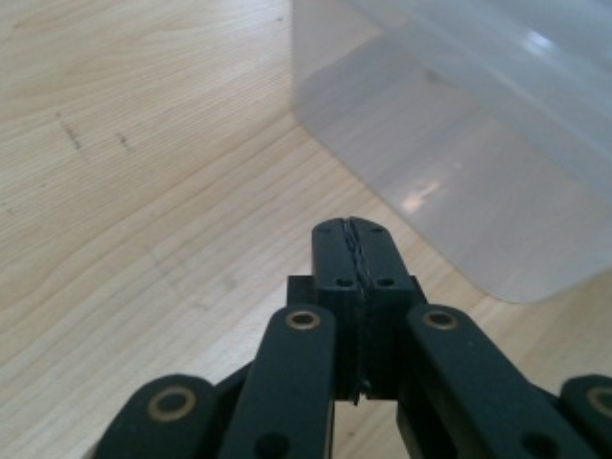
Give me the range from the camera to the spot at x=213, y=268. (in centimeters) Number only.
18.9
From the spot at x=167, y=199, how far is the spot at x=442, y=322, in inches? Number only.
6.4
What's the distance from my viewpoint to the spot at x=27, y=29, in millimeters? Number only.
250
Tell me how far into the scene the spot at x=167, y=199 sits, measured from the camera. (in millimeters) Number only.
204
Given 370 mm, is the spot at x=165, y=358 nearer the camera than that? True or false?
True.
